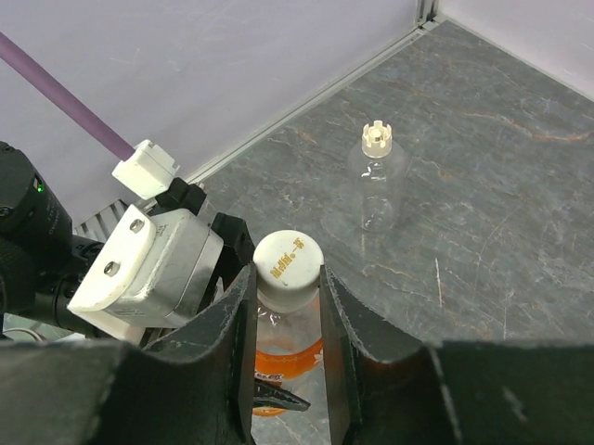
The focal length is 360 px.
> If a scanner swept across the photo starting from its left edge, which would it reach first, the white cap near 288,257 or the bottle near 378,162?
the white cap
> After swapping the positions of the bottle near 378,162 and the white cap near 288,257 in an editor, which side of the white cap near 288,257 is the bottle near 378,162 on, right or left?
left
